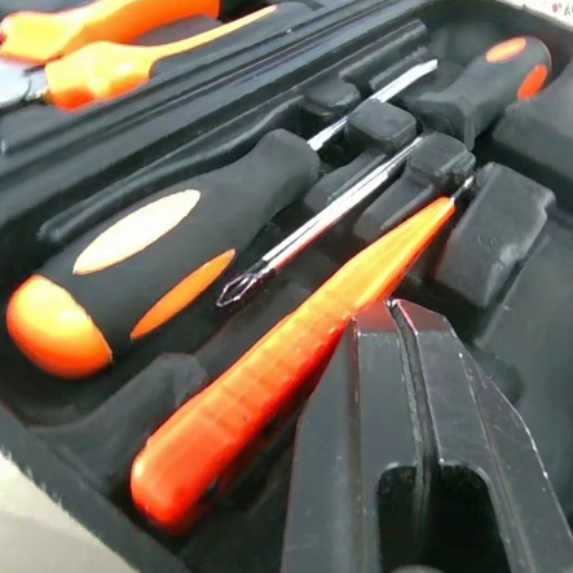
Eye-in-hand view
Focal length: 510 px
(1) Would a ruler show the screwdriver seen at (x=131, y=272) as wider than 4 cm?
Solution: Nope.
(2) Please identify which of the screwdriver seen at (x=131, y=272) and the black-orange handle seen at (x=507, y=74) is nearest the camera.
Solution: screwdriver
